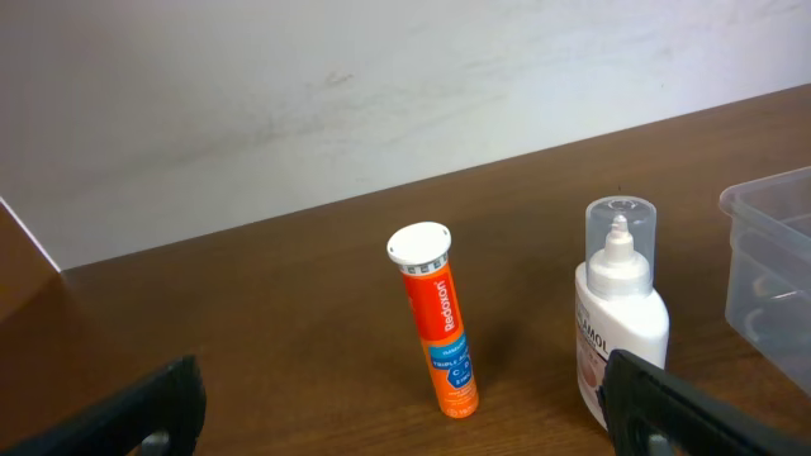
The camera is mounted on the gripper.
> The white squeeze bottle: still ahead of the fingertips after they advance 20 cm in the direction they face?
no
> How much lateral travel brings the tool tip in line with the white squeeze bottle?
right: 10.5 cm
